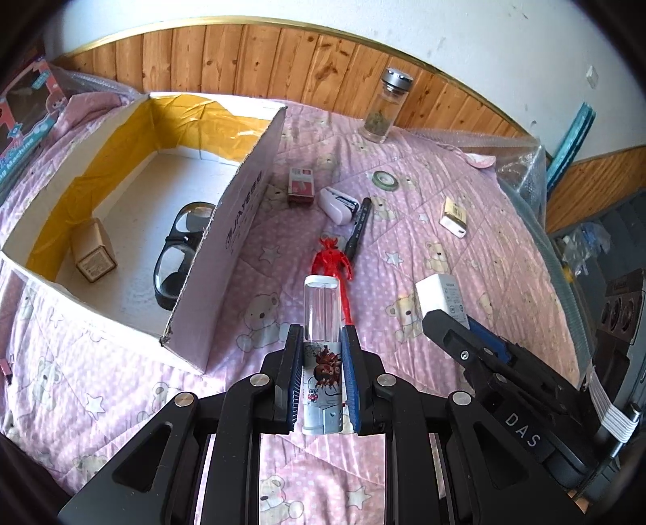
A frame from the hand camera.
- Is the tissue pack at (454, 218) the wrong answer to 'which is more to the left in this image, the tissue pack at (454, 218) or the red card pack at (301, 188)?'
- yes
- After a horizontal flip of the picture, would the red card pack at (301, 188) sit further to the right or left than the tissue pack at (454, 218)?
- right
